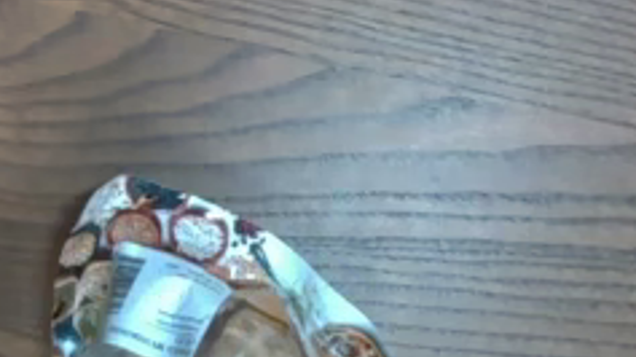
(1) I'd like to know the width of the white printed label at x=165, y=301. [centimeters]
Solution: About 3.4 cm.
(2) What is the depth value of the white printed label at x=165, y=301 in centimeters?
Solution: About 29.0 cm.
